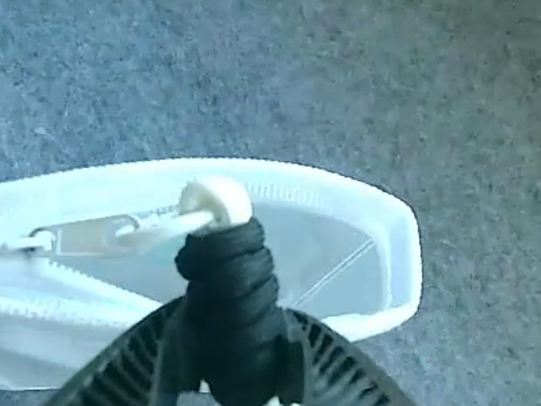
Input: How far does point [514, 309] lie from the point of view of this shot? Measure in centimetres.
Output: ~37.5 centimetres
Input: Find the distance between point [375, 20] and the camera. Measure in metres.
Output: ~0.423 metres
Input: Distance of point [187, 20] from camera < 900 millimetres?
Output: Yes
